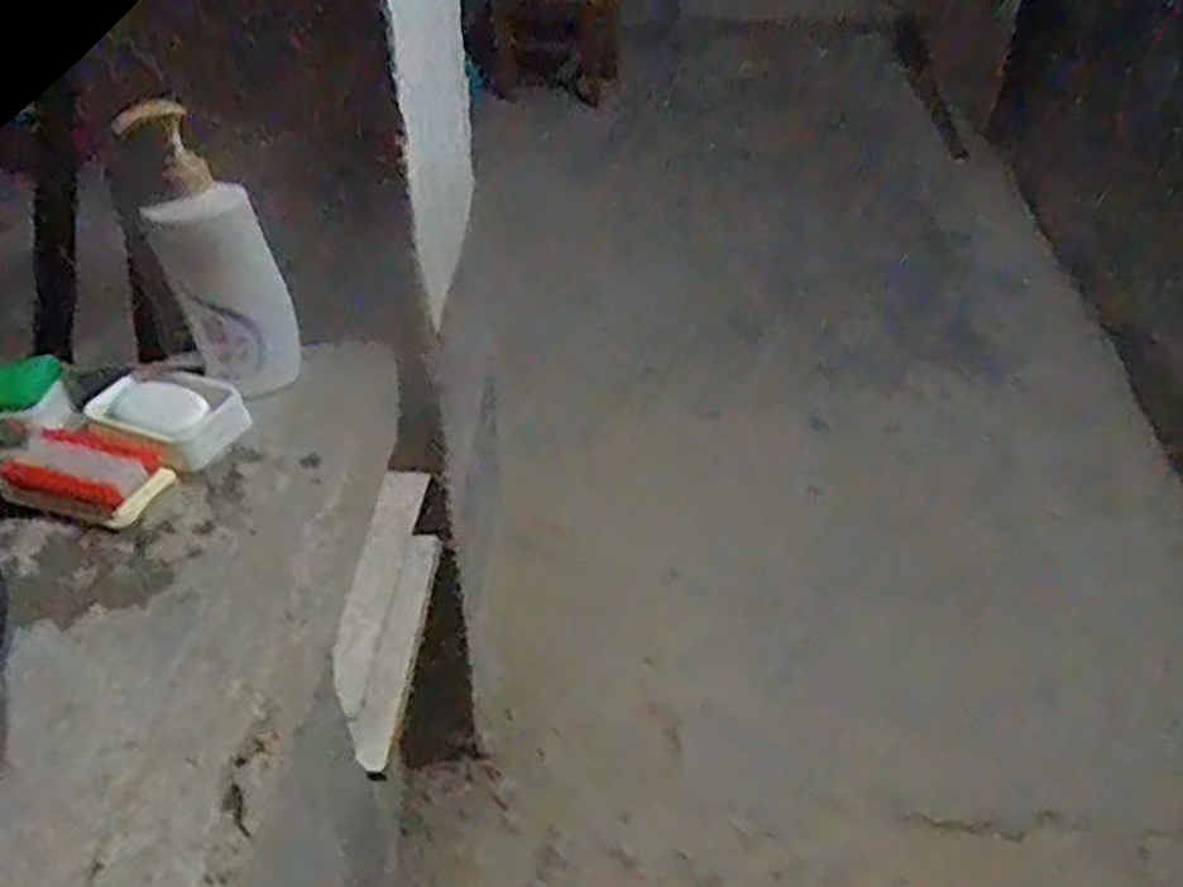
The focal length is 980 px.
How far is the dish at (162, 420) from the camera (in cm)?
82.1
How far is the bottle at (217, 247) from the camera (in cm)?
81.3
